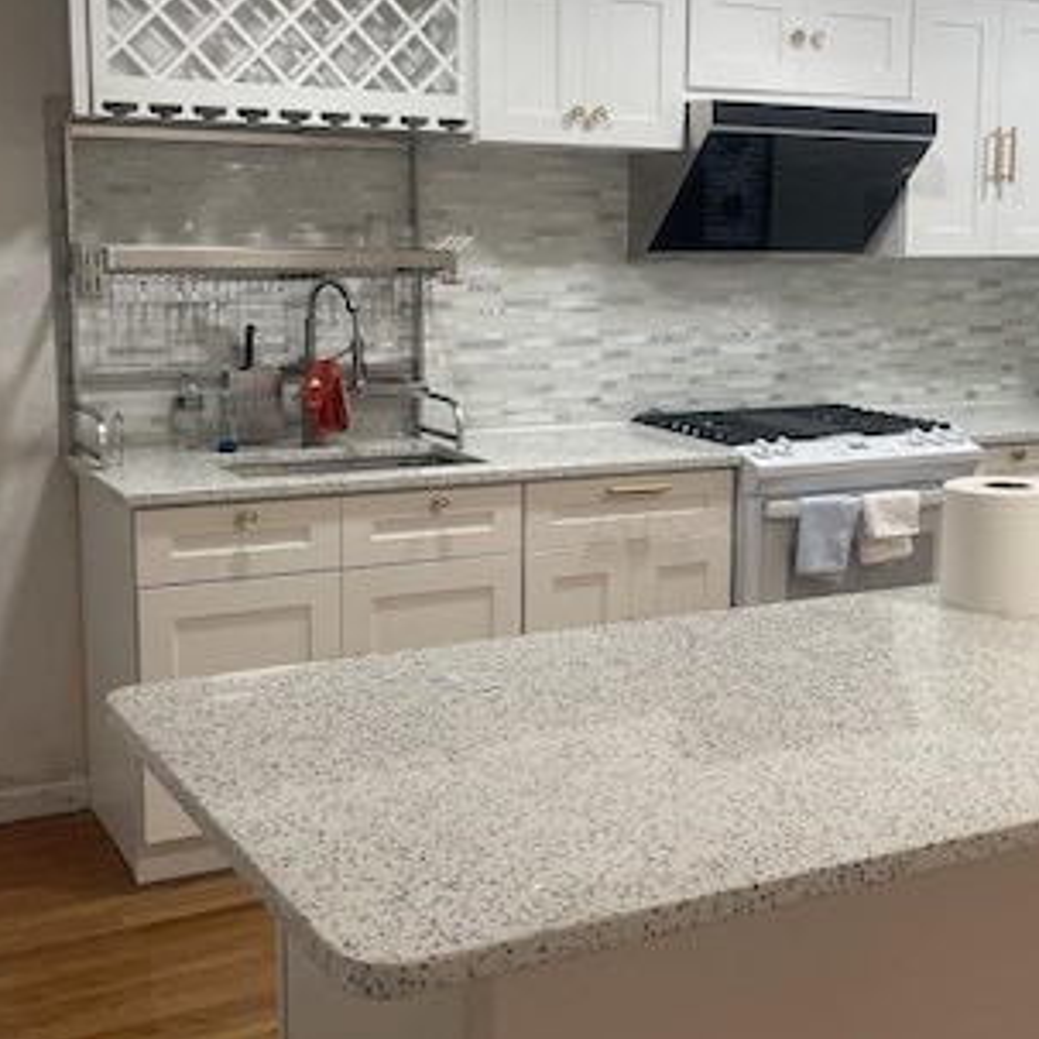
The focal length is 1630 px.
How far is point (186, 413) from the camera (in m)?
3.953
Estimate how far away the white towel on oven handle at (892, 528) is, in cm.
419.1
